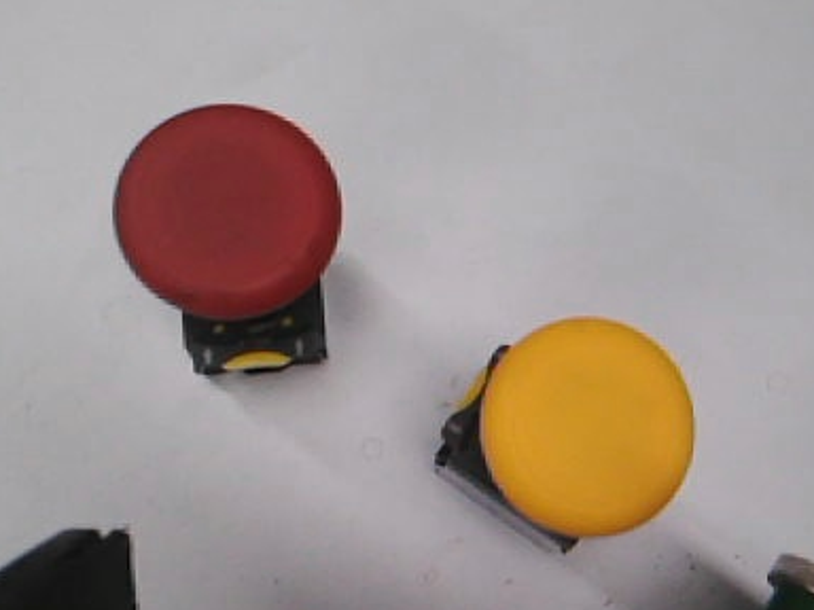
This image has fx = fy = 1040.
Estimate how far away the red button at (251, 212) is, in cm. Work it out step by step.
Actual size ≈ 3.8 cm
Opposite edges: (113, 212), (340, 212)
Size in the image = 340 - 113 = 227 px
Depth = focal length * actual size / size in the image = 1040 * 3.8 / 227 = 17.4 cm
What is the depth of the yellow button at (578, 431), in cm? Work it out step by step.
Actual size ≈ 4.0 cm
Opposite edges: (517, 519), (646, 335)
Size in the image = sqrt((646 - 517)^2 + (519 - 335)^2) = 225 px
Depth = focal length * actual size / size in the image = 1040 * 4.0 / 225 = 18.5 cm
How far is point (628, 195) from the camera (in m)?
0.273
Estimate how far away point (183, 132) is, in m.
0.182
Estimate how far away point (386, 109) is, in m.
0.268
